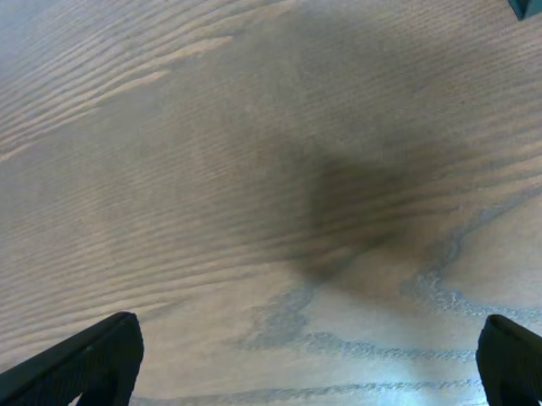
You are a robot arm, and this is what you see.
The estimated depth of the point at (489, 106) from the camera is 7.9 inches.
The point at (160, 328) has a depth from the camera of 10.5 inches.
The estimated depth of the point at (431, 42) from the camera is 8.7 inches.
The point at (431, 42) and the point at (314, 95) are 3.2 inches apart.
